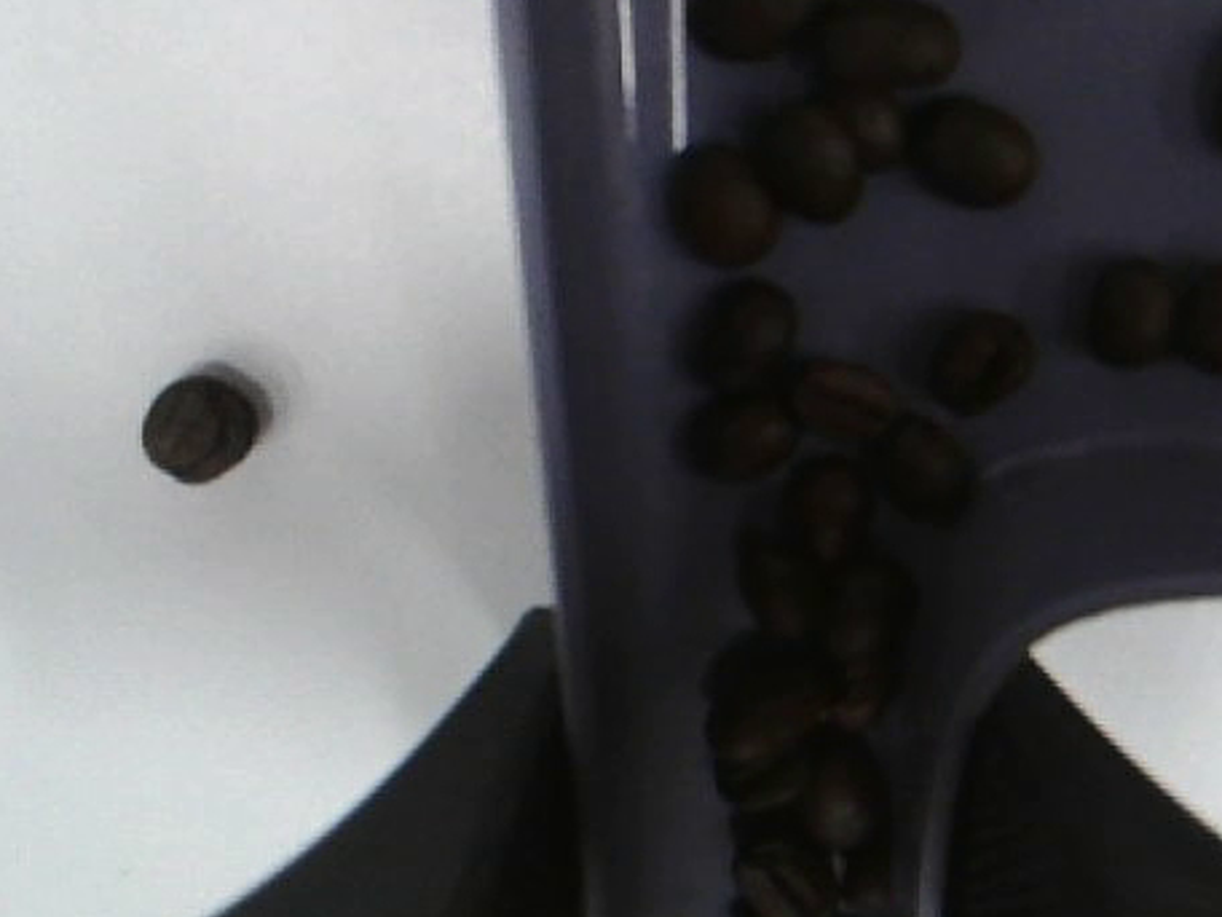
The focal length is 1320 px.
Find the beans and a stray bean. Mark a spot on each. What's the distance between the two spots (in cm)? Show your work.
Beans: pixel (842, 392), depth ≈ 11.4 cm
Stray bean: pixel (196, 424), depth ≈ 12.2 cm
Offset in the image plane ≈ 5.9 cm
Depth offset = 12.2 − 11.4 = 0.8 cm
Straight-line distance = √(offset in the image plane² + depth offset²) = √(5.9² + 0.8²) = 6.0 cm
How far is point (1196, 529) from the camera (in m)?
0.110
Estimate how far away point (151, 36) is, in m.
0.114
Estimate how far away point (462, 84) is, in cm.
11.6
